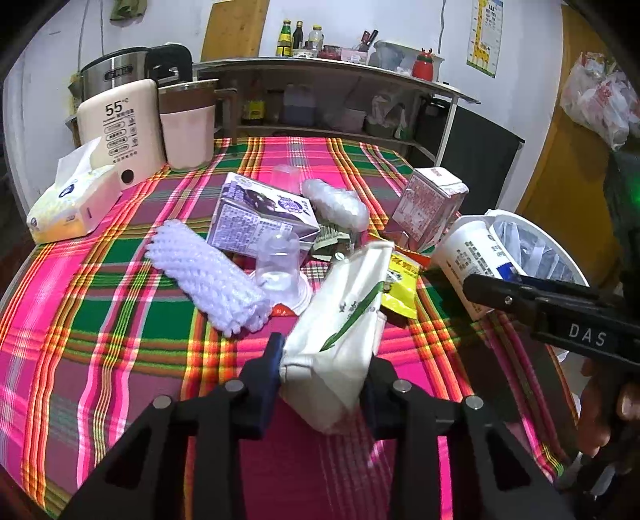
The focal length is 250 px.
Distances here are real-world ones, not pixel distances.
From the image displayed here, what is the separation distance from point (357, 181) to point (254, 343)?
0.256 metres

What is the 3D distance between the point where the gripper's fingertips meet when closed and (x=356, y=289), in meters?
0.040

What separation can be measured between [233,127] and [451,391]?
40.3 centimetres

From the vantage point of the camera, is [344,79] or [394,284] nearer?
[394,284]

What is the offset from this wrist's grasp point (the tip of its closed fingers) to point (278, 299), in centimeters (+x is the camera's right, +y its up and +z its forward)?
(-2.5, 1.9, 2.8)

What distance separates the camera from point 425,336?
5.88 inches

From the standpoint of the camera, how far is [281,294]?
162 millimetres

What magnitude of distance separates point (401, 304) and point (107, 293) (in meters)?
0.218

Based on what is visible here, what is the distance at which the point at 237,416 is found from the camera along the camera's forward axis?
0.065m

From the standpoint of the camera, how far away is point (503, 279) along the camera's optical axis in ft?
0.416

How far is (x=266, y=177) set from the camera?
293mm

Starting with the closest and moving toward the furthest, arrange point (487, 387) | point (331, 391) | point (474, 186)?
point (331, 391)
point (487, 387)
point (474, 186)

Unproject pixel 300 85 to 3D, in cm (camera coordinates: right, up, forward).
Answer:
(-7.3, 87.3, 88.7)

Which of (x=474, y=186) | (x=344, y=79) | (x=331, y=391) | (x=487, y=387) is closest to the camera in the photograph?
(x=331, y=391)

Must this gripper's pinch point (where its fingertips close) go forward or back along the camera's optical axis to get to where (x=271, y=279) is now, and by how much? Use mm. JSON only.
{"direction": "forward", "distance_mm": 39}

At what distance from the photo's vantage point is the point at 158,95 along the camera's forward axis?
0.217 m

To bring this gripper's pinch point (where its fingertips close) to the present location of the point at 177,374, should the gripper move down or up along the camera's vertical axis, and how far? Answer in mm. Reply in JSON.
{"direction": "down", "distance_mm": 21}

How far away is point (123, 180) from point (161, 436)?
36.0 cm

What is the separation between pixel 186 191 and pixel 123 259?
0.125 m

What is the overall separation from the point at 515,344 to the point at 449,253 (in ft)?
0.325

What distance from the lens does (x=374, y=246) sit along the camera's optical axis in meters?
0.121

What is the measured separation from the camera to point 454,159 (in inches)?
43.31

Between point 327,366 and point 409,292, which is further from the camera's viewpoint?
point 409,292

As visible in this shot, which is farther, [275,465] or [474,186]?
[474,186]

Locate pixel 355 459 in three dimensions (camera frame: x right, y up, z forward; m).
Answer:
(0.019, -0.089, 0.093)

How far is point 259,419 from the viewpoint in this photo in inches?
2.54

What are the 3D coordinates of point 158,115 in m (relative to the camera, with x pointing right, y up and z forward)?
(-0.234, 0.236, 0.250)
